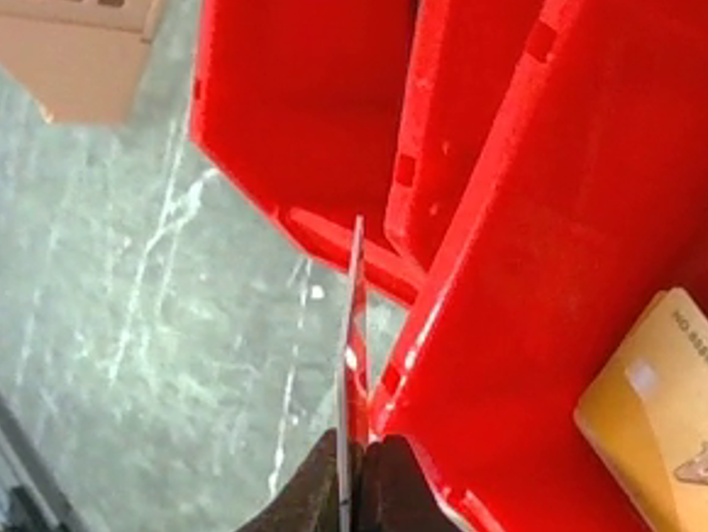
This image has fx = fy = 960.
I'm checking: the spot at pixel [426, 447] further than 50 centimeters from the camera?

nope

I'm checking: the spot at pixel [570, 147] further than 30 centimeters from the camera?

nope

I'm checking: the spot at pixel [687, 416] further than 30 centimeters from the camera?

nope

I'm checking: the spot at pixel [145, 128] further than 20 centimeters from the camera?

yep

